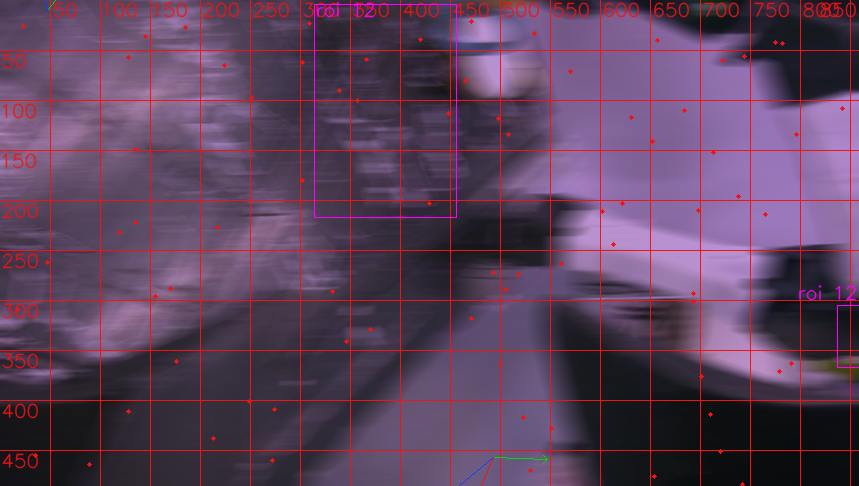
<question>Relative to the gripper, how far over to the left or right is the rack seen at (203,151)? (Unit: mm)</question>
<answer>185 to the left</answer>
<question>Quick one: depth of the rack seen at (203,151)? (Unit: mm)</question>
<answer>373</answer>
